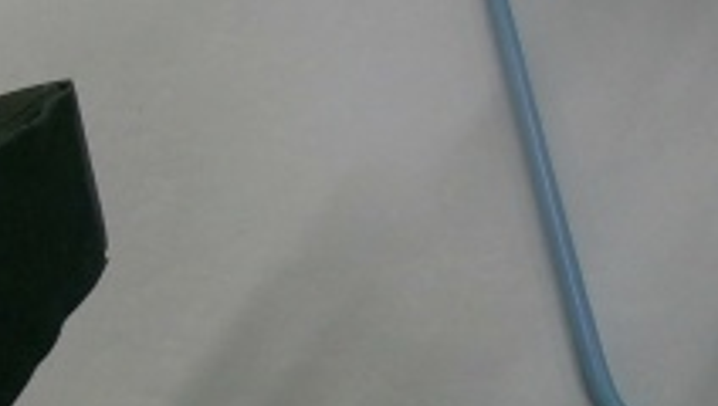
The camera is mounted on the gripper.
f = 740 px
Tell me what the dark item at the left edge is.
It is a dark, nearly black object with a folded-looking top edge, but it's too cut off to identify for certain.
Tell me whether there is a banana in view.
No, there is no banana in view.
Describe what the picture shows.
A thin blue rod-like object and part of a dark object appear against a plain, pale grey surface with soft shadows.
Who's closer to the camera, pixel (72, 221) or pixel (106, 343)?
pixel (72, 221)
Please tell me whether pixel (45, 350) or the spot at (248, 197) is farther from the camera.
spot at (248, 197)
